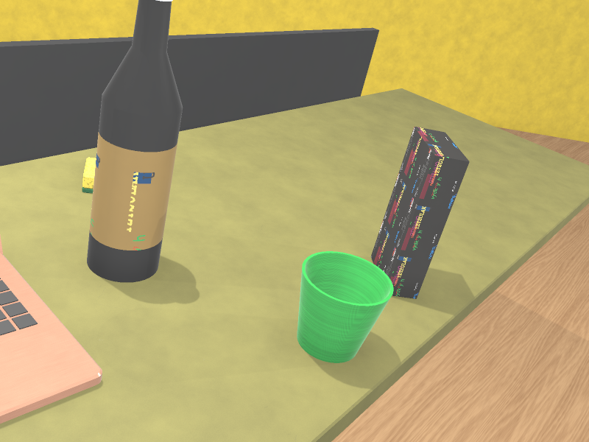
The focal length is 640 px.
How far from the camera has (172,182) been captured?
0.90 metres

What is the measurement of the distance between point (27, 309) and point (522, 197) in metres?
0.88

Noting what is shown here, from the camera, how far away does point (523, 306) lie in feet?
7.10

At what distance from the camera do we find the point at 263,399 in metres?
0.57

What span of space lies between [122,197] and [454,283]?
17.27 inches

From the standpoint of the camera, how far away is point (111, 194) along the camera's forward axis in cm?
62.1

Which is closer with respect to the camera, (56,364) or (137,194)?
(56,364)

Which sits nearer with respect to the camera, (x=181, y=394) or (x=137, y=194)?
(x=181, y=394)

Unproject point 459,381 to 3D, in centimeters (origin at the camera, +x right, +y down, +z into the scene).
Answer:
(44.5, 43.3, 173.3)

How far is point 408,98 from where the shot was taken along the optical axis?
1.59 m

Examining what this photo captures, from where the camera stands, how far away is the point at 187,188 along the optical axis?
88.9cm

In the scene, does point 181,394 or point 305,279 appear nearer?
point 181,394

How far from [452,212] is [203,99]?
0.54m

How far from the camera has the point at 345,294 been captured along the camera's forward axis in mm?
672

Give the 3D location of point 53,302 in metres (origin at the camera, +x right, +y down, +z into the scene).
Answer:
(-0.232, 0.078, 0.615)

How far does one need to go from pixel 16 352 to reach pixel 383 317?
382mm

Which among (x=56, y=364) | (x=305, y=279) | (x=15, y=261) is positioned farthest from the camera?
(x=15, y=261)

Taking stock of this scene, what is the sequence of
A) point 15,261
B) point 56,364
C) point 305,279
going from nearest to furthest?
1. point 56,364
2. point 305,279
3. point 15,261

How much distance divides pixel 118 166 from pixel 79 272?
134mm

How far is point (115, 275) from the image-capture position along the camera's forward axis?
0.66m

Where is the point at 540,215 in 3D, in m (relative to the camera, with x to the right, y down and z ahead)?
(0.422, -0.009, 1.102)

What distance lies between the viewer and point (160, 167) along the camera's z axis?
620 mm

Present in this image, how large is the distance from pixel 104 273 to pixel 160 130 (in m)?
0.17
